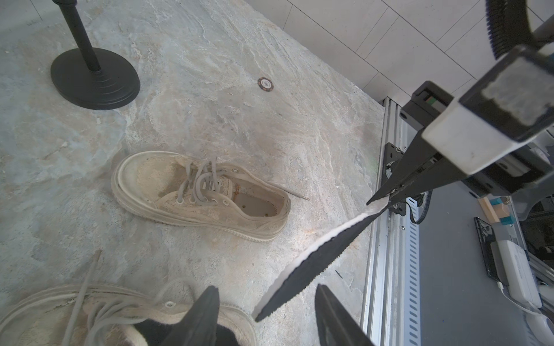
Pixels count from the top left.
Prompt: How far are the tips of the gripper jaws from the insole located at x=254, y=207 in inches?
Response: 8.3 in

Prompt: How far ahead of the fingertips, in the direction they point, is the shoe located at x=172, y=189 in inches?
Response: 6.6 in

Prompt: lateral offset of the shoe located at x=172, y=189 from the gripper fingers in inches?
Response: left 5.2 in

